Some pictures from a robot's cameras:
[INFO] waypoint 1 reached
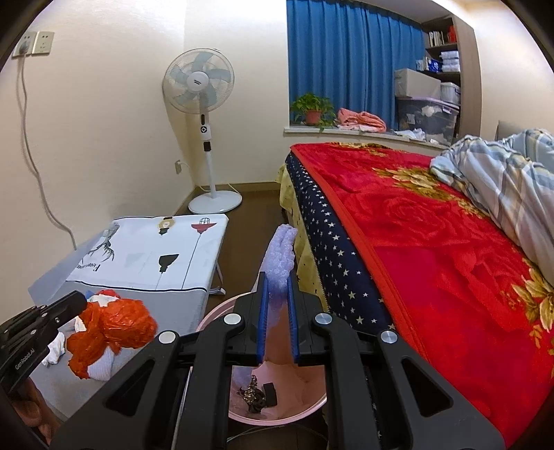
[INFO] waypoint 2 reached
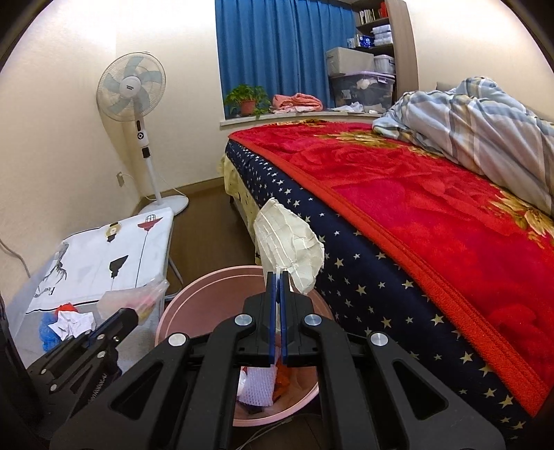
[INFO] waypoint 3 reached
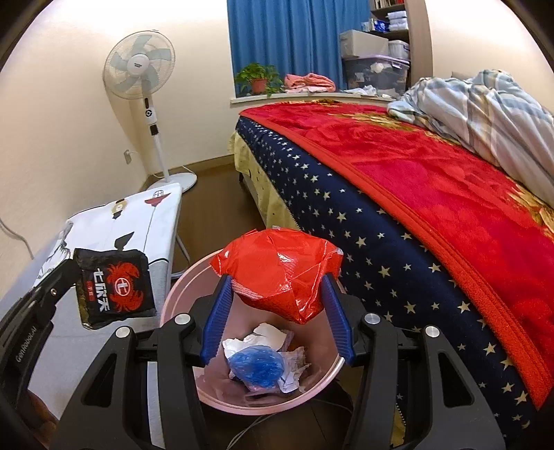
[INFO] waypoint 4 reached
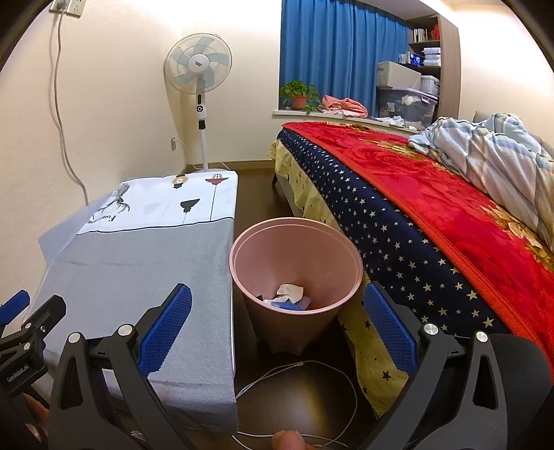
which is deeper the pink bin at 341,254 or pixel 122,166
Pixel 122,166.
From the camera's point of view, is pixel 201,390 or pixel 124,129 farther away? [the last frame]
Pixel 124,129.
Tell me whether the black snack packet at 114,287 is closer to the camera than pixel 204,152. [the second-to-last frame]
Yes.
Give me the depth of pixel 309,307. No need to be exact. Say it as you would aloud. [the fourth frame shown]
Fifty-four centimetres.
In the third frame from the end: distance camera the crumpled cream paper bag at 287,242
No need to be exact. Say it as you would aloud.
Fifteen centimetres.
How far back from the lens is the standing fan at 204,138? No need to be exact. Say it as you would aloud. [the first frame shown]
One hundred twenty-six centimetres.
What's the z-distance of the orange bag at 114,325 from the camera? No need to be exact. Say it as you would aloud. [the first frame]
Fourteen centimetres.
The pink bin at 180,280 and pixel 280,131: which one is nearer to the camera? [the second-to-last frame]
The pink bin at 180,280.
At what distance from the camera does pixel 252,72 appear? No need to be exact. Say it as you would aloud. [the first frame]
One hundred twenty-two centimetres.
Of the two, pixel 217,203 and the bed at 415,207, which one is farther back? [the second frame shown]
Pixel 217,203.
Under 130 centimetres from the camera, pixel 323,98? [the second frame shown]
No.
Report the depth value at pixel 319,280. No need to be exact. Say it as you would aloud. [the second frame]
Twenty-seven centimetres.
